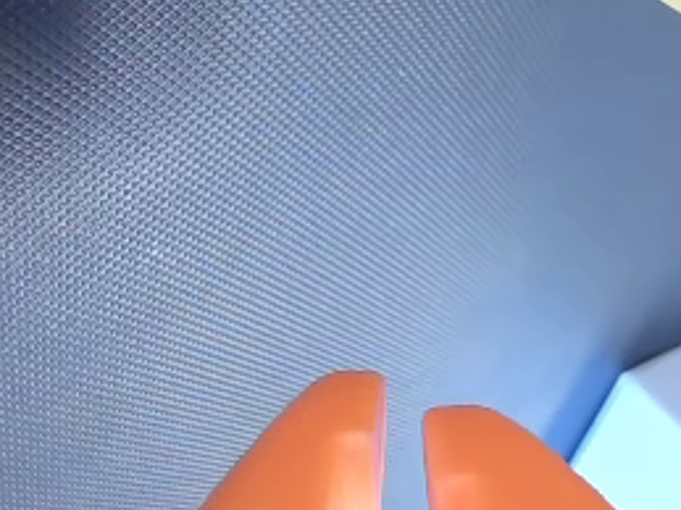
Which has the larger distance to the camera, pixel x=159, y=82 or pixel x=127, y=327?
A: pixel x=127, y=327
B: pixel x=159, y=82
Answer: A
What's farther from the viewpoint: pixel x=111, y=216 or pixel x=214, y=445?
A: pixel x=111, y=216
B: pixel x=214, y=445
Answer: B
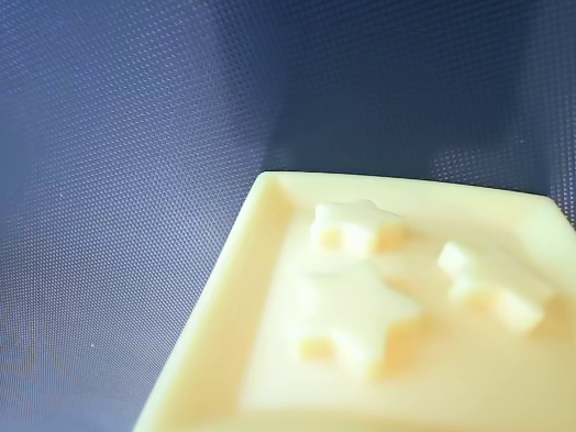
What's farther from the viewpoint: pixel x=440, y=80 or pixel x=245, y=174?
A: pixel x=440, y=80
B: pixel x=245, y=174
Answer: B
